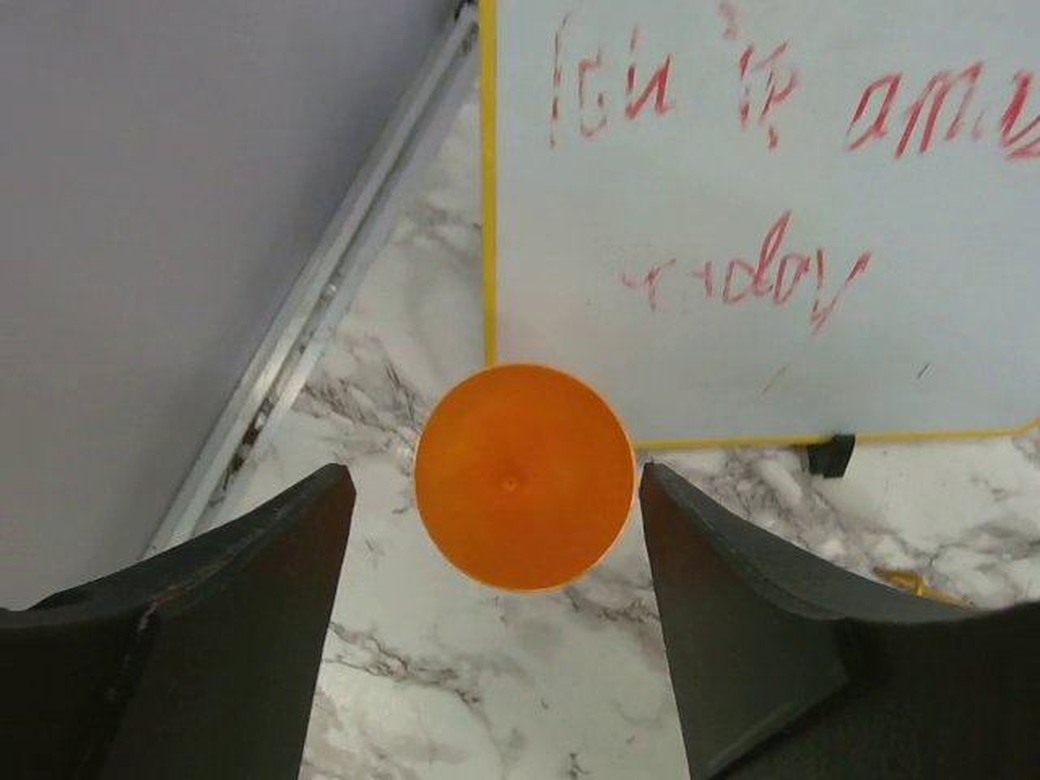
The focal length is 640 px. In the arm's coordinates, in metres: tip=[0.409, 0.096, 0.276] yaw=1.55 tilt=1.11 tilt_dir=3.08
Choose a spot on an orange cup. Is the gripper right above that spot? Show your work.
Orange cup: pixel (525, 462)
Spot straight below the gripper: (487, 507)
Offset right in the picture ≈ 0.015 m
Offset up in the picture ≈ 0.018 m
Picture right, in the arm's axes = (cos(yaw), sin(yaw)) = (cos(1.55), sin(1.55)) = (0.021, 1.000)
Picture up, in the arm's axes = (-sin(yaw), cos(yaw)) = (-1.000, 0.021)
Move = offset right × picture right + offset up × picture up = 0.015 × (0.021, 1.000) + 0.018 × (-1.000, 0.021) = (-0.018, 0.015) m
New position = tip + move = (0.409, 0.096) + (-0.018, 0.015) = (0.391, 0.111) m
Length of the move = √((-0.018)² + 0.015²) = 0.023 m
Lined up (within 0.02 m)? 0.023 ≥ 0.02, so no
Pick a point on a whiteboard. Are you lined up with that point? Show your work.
Whiteboard: pixel (764, 207)
Spot straight below the gripper: (487, 507)
Offset right in the picture ≈ 0.120 m
Offset up in the picture ≈ 0.131 m
Picture right, in the arm's axes = (cos(yaw), sin(yaw)) = (cos(1.55), sin(1.55)) = (0.021, 1.000)
Picture up, in the arm's axes = (-sin(yaw), cos(yaw)) = (-1.000, 0.021)
Move = offset right × picture right + offset up × picture up = 0.120 × (0.021, 1.000) + 0.131 × (-1.000, 0.021) = (-0.128, 0.123) m
New position = tip + move = (0.409, 0.096) + (-0.128, 0.123) = (0.281, 0.219) m
Length of the move = √((-0.128)² + 0.123²) = 0.178 m
Lined up (within 0.02 m)? 0.178 ≥ 0.02, so no
